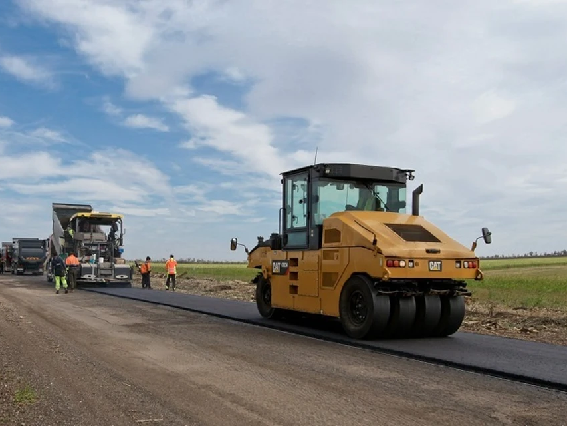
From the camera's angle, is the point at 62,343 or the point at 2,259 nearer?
the point at 62,343

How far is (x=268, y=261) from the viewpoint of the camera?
1207 cm

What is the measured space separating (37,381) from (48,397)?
0.77 metres

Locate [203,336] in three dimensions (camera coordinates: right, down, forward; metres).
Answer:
(-1.29, 1.98, 9.70)

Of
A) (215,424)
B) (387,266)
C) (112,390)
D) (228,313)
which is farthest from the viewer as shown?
(228,313)

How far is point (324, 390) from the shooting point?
19.6 ft

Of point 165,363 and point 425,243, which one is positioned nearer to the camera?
point 165,363

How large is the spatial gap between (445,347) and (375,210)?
9.81ft

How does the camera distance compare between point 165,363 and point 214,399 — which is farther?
point 165,363

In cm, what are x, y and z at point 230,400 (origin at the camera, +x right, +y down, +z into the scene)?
(-49, 172, 556)

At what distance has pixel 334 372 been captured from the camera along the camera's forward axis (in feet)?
22.5

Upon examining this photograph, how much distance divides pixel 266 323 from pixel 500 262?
225ft

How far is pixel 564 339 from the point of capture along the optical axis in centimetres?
1022

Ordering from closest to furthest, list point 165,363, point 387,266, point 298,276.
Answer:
1. point 165,363
2. point 387,266
3. point 298,276

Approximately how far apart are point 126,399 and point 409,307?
4.99 metres

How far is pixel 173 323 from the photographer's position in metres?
11.6

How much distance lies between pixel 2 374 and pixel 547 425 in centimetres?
556

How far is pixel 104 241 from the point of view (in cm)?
2571

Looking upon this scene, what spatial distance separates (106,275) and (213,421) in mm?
21151

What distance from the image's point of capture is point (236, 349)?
838 cm

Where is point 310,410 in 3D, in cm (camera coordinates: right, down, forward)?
(23, 171, 524)

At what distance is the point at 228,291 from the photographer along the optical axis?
22.7 meters

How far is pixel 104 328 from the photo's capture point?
10.8 meters
